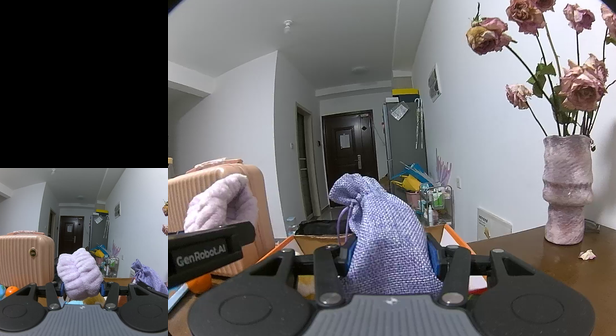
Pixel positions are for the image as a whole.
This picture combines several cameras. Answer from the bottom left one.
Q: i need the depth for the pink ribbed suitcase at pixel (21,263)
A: ~29.7 cm
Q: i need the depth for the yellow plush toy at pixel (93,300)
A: ~21.2 cm
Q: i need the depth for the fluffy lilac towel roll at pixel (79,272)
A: ~12.0 cm
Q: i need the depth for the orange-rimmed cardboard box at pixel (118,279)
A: ~41.2 cm
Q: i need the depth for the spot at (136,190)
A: ~111.1 cm
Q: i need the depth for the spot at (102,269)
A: ~216.0 cm
